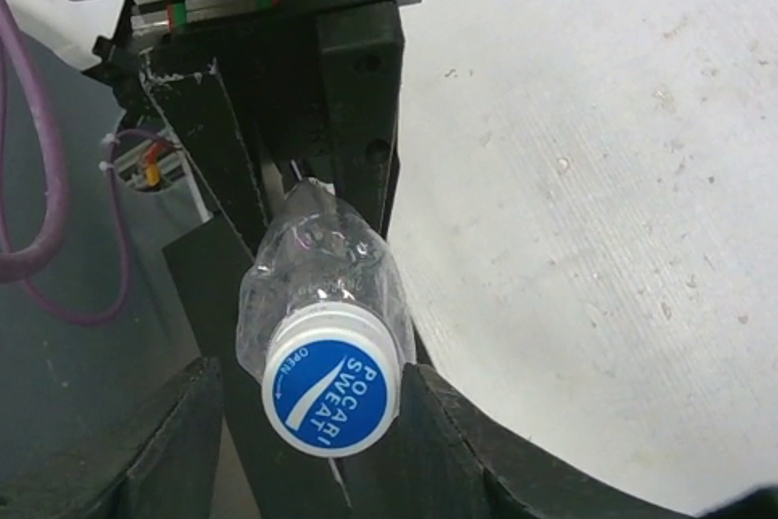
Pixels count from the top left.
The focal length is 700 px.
Q1. Quick one: fingertip distance to the white cap at (334, 371)? Reply in plain English.
A1. approx 0.7cm

